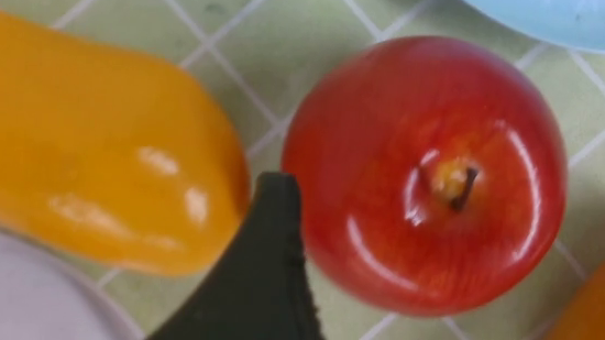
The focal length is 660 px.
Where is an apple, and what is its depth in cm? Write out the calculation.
Pixel: (425, 153)
Edge pixels: (389, 41), (468, 309)
Apparent span = √((468 - 389)² + (309 - 41)²) = 279 px
True span ≈ 7.1 cm
Depth = focal length × true span / apparent span = 660 × 7.1 / 279 = 16.8 cm
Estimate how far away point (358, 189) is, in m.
0.164
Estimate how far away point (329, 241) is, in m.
0.169
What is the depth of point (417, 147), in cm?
16.0
